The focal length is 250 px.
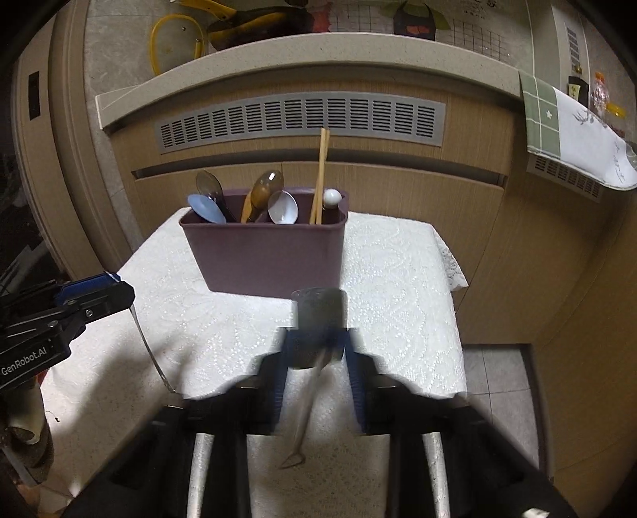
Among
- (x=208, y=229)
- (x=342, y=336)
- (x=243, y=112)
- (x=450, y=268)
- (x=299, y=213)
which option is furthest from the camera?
(x=450, y=268)

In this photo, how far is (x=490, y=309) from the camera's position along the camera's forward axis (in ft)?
1.806

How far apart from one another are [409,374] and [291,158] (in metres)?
0.404

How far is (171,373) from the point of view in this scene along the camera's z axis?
0.700 feet

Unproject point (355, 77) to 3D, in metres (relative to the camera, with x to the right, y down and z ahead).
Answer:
(0.062, -0.310, 0.301)

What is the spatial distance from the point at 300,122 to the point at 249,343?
14.06 inches

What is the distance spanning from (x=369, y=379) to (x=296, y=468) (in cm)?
14.3

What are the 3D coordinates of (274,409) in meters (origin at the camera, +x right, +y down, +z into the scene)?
(-0.014, 0.047, 0.073)

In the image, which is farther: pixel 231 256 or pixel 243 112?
pixel 243 112

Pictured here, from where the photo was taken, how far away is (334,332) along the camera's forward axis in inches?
4.82

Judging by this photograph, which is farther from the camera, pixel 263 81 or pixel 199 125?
pixel 199 125

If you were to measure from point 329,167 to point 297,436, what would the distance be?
0.411 meters

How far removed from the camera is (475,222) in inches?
16.22

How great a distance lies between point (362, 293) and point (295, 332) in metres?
0.189

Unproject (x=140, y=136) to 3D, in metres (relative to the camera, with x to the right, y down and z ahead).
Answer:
(-0.431, -0.325, 0.413)

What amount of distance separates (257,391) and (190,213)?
0.254m

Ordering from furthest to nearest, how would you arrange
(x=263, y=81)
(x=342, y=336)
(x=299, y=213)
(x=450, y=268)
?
(x=450, y=268) → (x=263, y=81) → (x=299, y=213) → (x=342, y=336)

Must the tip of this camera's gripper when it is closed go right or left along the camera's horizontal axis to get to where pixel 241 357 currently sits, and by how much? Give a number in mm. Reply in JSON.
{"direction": "left", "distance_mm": 80}

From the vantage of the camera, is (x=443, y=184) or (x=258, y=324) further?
(x=443, y=184)

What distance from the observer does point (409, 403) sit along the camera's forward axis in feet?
0.217

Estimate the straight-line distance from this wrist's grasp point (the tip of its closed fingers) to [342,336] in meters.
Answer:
0.014

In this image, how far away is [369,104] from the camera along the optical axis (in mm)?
327

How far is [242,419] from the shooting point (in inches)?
2.52

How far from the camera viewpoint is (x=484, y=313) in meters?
0.565

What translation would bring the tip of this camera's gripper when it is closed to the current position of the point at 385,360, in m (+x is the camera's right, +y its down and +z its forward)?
(0.067, 0.054, 0.097)

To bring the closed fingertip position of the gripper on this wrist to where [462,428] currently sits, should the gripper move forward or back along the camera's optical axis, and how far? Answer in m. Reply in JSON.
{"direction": "back", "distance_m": 0.077}

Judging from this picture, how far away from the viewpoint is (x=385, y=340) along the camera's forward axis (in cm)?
24.4
